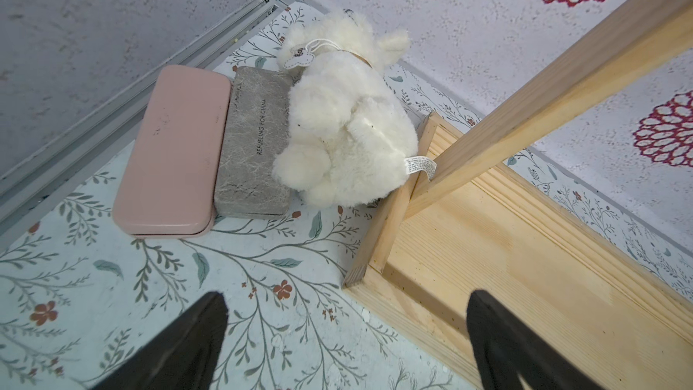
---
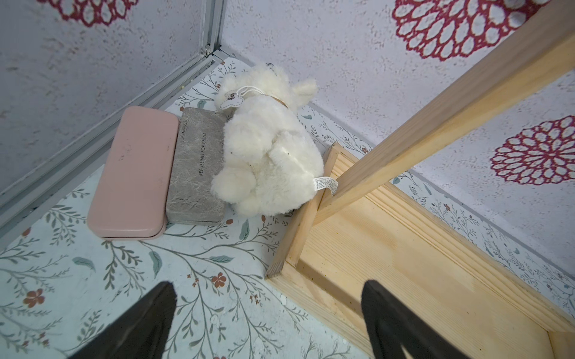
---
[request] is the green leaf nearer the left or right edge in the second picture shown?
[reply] left
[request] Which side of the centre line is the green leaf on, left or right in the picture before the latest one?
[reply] left
